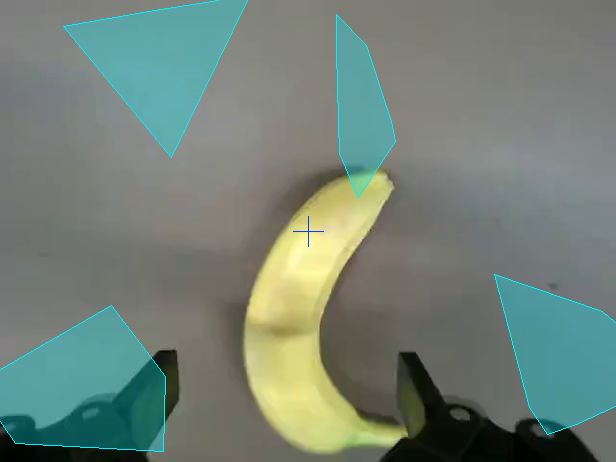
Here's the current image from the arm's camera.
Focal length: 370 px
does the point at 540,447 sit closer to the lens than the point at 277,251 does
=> Yep
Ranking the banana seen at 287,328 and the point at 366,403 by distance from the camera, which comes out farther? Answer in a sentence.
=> Of the pair the banana seen at 287,328 and the point at 366,403, the one farther out is the point at 366,403.
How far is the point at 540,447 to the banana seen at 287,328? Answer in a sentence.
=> The point at 540,447 and the banana seen at 287,328 are 13 cm apart.
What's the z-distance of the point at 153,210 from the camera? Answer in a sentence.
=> In camera coordinates, the point at 153,210 has a depth of 20 cm.
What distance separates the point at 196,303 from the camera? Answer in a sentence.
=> The point at 196,303 lies at roughly 21 cm from the camera.
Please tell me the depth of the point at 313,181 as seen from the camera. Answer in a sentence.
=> Along the camera's viewing axis, the point at 313,181 is 20 cm out.
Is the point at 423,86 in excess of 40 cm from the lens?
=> Nope
